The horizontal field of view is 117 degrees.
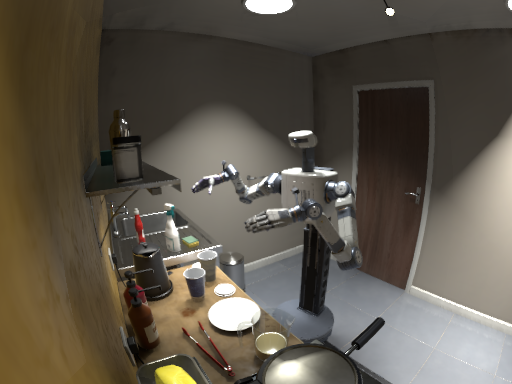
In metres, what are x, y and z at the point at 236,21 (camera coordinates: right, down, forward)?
(-0.163, -1.421, 1.755)

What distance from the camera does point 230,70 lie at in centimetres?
221.7

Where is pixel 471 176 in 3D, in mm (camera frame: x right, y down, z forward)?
(1748, -126, 1506)

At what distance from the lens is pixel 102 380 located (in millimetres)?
181

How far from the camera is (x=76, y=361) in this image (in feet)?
0.442

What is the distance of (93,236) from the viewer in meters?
0.534

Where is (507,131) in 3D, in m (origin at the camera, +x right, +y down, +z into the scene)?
(1.905, -0.458, 1.175)

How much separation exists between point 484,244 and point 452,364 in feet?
3.263

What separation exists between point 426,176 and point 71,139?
93.96 inches

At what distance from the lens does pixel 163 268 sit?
0.994 m

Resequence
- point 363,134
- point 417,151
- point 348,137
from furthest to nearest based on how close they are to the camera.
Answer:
point 348,137 > point 363,134 > point 417,151

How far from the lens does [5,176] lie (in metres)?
0.094

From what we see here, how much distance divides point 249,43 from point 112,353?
2654mm

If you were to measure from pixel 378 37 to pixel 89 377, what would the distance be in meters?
2.732

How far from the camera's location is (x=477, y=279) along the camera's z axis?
147.7cm

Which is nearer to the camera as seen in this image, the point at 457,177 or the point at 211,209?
the point at 457,177

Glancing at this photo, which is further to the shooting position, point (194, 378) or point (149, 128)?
point (149, 128)

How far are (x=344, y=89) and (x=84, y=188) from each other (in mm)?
2648

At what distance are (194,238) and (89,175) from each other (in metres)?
0.887

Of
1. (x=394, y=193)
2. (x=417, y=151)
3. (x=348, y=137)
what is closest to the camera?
(x=417, y=151)

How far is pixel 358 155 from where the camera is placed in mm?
2478

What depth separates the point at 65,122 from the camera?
0.993 feet

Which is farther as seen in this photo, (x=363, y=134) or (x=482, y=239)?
(x=363, y=134)
